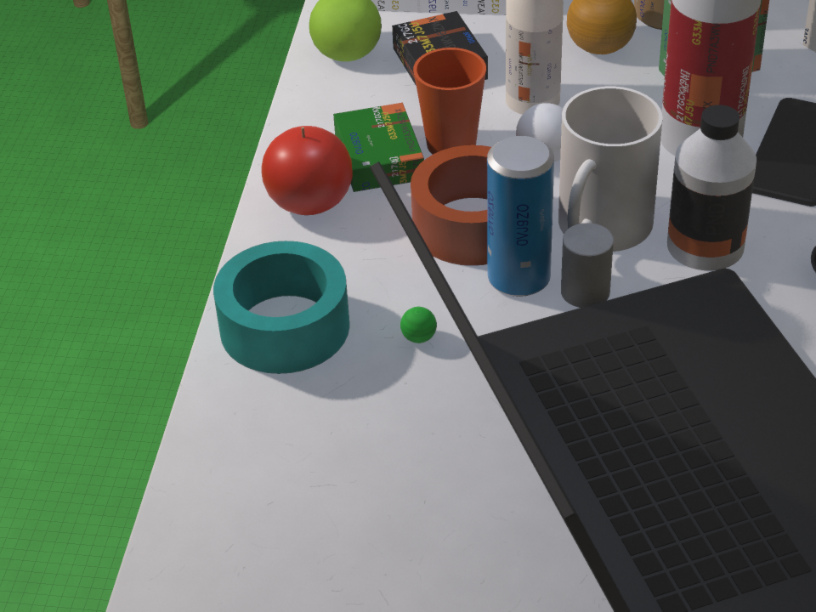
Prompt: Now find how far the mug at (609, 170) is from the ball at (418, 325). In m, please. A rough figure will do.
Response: 0.2

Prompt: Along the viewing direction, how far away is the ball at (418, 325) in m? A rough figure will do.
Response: 1.3

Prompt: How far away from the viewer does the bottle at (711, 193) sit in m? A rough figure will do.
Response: 1.3

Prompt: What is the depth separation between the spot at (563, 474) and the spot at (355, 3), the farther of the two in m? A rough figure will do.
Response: 0.4

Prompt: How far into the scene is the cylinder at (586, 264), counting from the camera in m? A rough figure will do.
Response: 1.3

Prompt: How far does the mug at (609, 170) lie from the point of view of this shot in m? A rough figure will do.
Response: 1.3

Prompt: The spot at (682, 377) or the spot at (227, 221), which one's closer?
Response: spot at (682, 377)

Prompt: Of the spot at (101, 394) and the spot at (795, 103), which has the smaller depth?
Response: spot at (795, 103)

